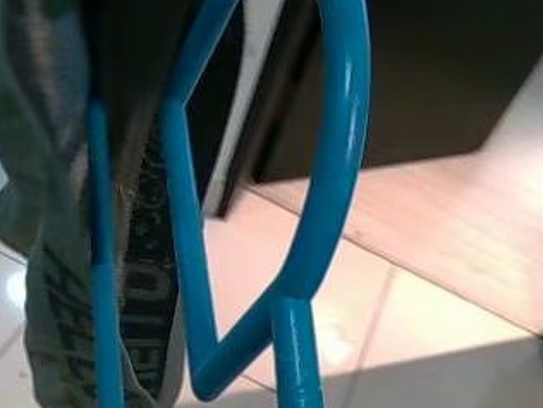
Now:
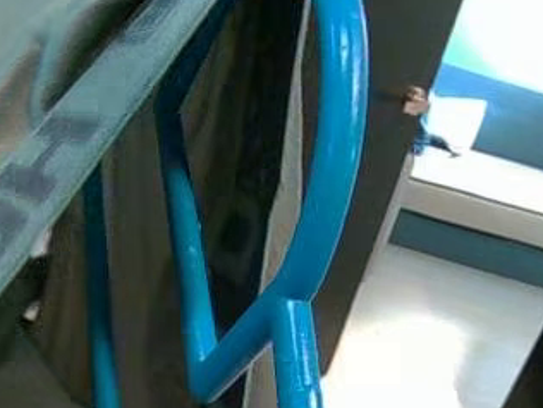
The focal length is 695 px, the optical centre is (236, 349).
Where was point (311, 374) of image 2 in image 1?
moved
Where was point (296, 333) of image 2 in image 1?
moved
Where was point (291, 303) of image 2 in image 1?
moved
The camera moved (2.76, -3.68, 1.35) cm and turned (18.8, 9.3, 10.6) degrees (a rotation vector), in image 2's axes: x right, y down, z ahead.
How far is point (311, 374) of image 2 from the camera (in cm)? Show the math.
In image 1: it moved, so can't triangulate
Depth by eye ≈ 9.0 cm
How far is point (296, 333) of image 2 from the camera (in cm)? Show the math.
In image 1: it moved, so can't triangulate
Depth by eye ≈ 9.4 cm
